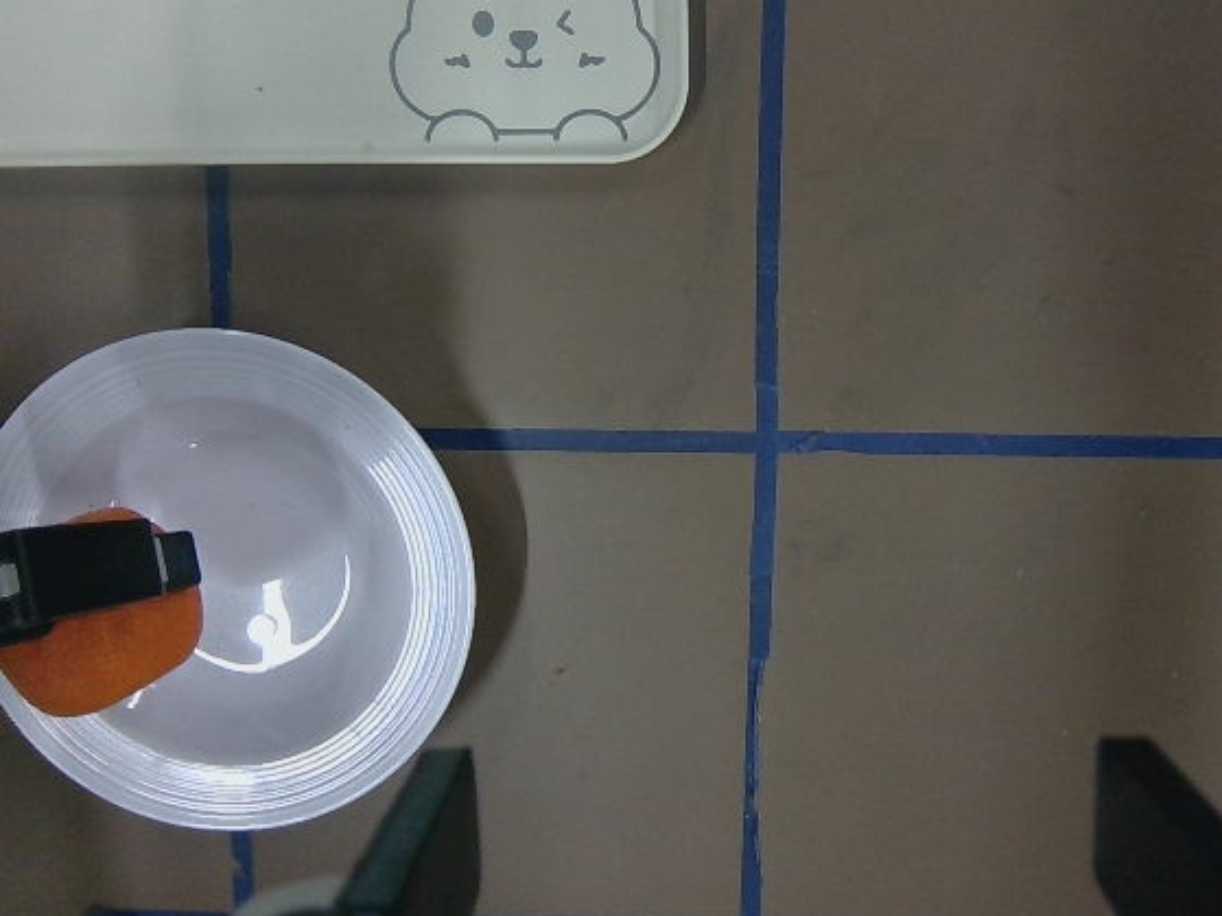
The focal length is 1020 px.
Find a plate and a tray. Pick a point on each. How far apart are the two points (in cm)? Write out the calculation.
Plate: pixel (241, 440), depth: about 45.0 cm
Tray: pixel (202, 16), depth: about 43.7 cm
Gap in the image plane: about 18.4 cm
Depth gap = 45.0 - 43.7 = 1.3 cm
Distance = sqrt(gap in the image plane^2 + depth gap^2) = sqrt(18.4^2 + 1.3^2) = 18.4 cm
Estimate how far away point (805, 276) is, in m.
0.46
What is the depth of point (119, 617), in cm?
32.6
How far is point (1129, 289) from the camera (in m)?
0.46
